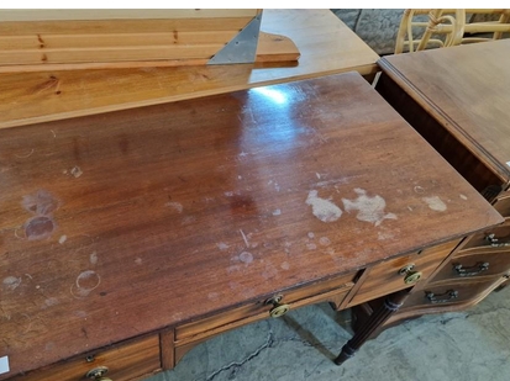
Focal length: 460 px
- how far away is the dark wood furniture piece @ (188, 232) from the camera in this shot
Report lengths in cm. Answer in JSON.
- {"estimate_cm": 85.5}
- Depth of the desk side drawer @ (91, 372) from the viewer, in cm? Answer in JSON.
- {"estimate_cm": 83.6}
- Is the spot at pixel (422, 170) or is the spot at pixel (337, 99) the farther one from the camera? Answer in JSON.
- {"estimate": "spot at pixel (337, 99)"}
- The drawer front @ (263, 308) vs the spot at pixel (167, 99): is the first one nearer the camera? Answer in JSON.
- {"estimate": true}
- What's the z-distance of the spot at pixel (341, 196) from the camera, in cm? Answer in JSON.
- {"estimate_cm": 92.8}
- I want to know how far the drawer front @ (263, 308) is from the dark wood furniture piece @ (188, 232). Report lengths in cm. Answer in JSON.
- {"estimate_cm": 20.9}
